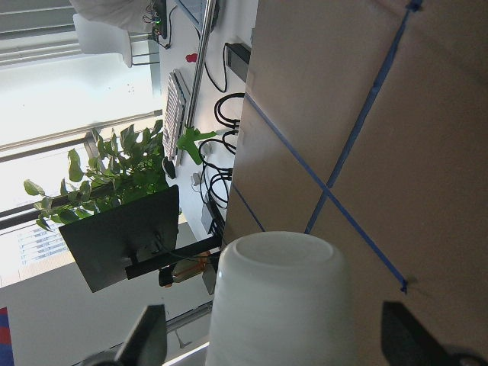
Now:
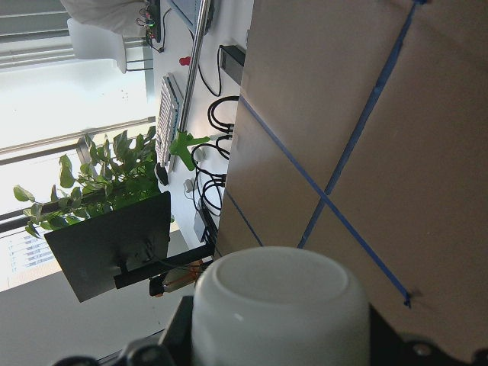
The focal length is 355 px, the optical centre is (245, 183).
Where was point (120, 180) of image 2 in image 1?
[128, 173]
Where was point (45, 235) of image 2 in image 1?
[59, 228]
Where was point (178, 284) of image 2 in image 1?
[187, 274]
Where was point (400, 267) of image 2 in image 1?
[397, 256]
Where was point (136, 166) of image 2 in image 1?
[144, 160]
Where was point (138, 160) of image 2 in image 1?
[145, 154]
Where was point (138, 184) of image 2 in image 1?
[145, 178]
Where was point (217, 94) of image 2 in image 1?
[223, 90]
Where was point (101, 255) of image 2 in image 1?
[113, 247]
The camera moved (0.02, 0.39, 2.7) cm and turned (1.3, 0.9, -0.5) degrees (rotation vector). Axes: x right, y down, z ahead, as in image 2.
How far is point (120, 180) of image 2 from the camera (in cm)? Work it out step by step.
Same point in image 1: (128, 173)
Lens distortion: small
With the camera's turn undone = (128, 173) rotated by (-1.3, -0.9, 0.5) degrees = (122, 180)
Parallax in x = 122 - 120 = 2 px, too small to triangulate
Estimated depth ≈ 292.2 cm
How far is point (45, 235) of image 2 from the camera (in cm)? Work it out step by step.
Same point in image 1: (59, 228)
Lens distortion: small
With the camera's turn undone = (59, 228) rotated by (-1.3, -0.9, 0.5) degrees = (51, 235)
Parallax in x = 51 - 45 = 6 px, too small to triangulate
Estimated depth ≈ 82.7 cm
